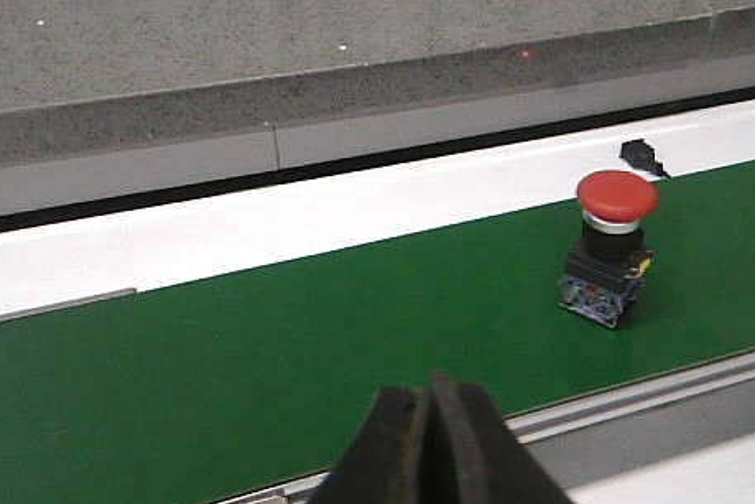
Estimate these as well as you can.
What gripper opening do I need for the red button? 3.6 cm
